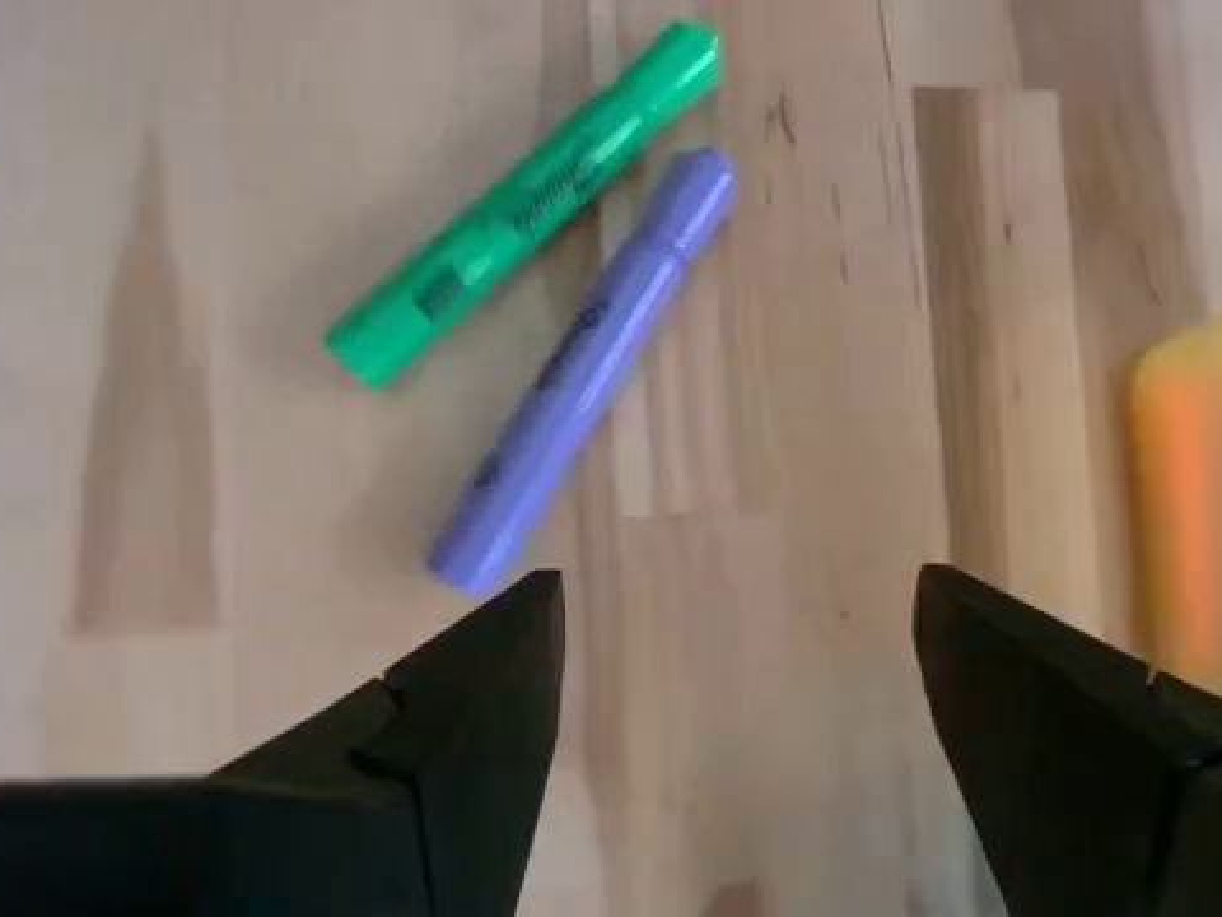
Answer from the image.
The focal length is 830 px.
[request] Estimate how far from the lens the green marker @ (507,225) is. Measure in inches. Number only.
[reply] 7.4
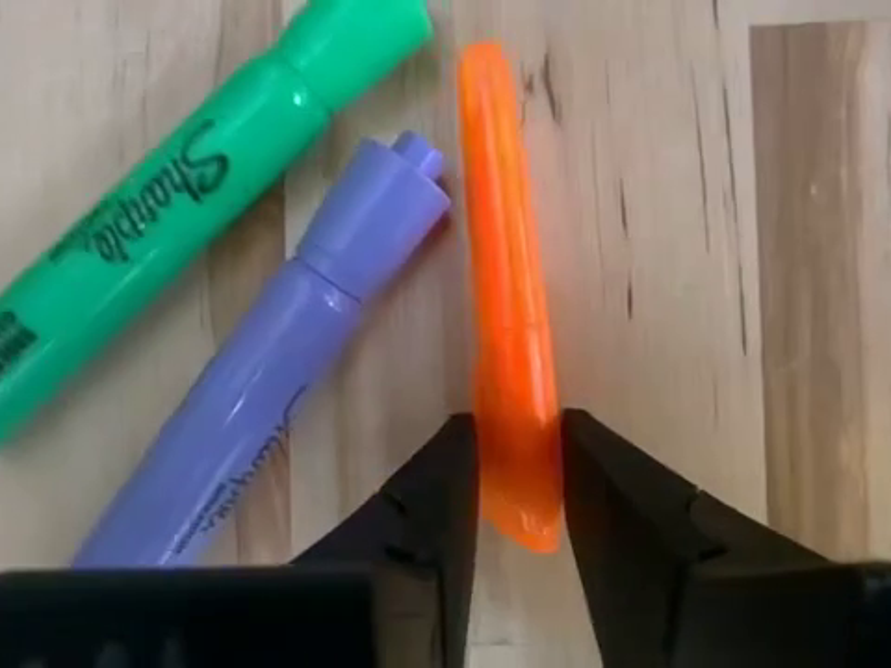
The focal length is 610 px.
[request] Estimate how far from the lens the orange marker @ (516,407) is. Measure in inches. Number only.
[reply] 4.1
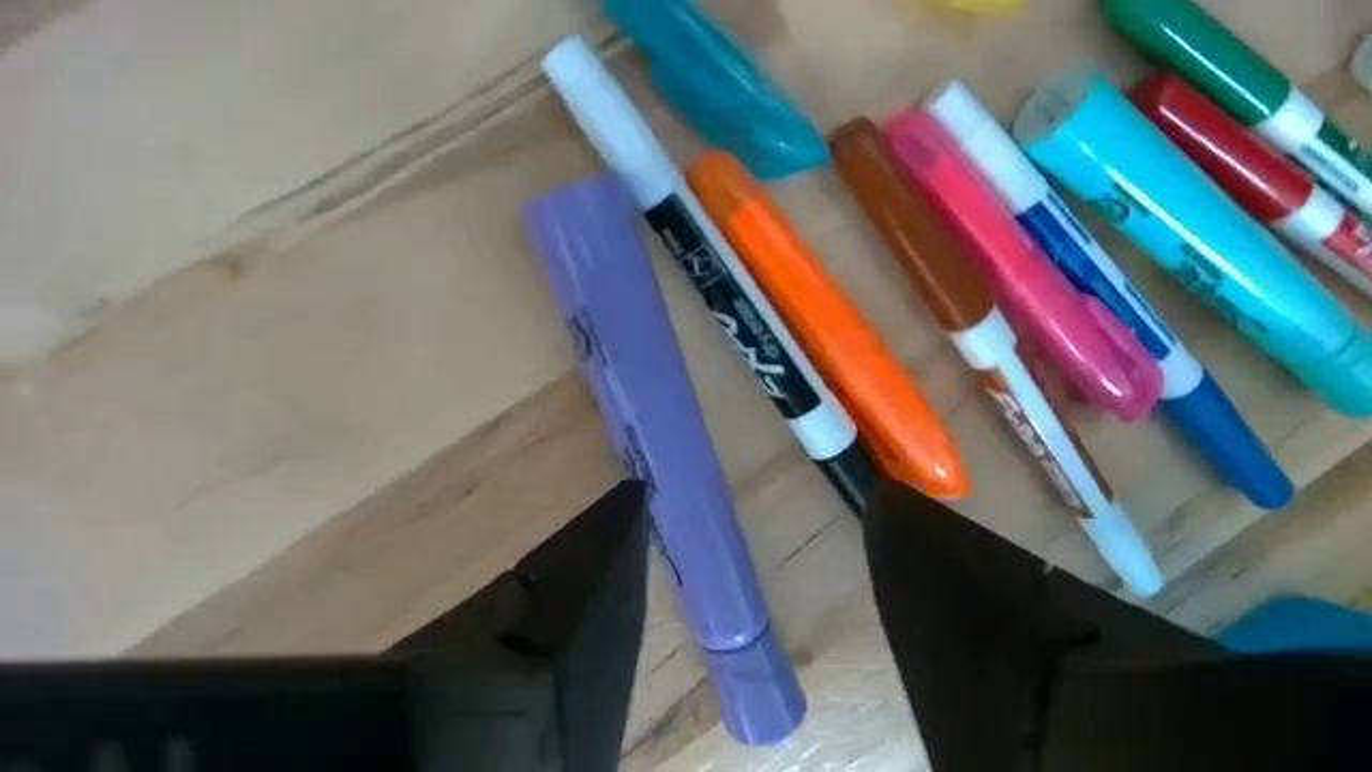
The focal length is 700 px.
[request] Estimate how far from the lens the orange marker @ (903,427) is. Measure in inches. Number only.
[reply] 5.4
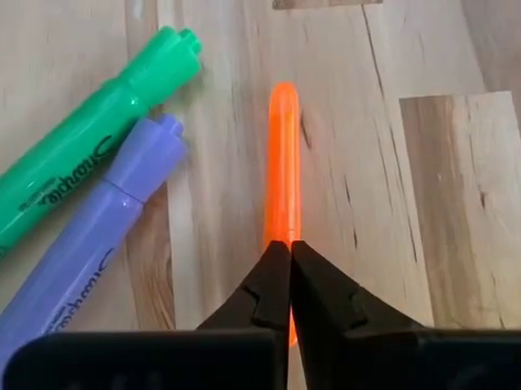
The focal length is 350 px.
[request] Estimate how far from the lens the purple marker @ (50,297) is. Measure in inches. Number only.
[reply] 3.4
